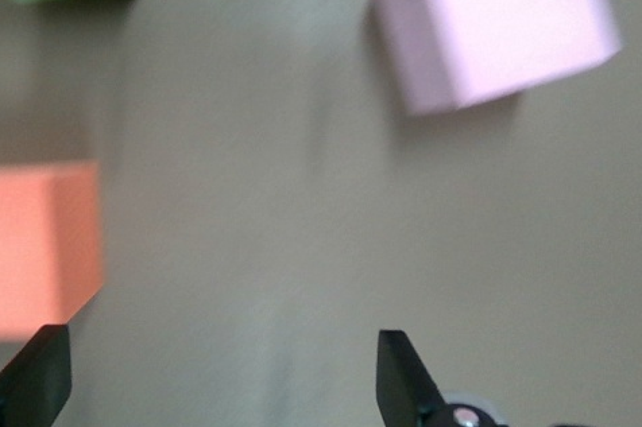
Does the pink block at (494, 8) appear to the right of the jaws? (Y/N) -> Y
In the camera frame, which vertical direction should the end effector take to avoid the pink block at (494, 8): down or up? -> down
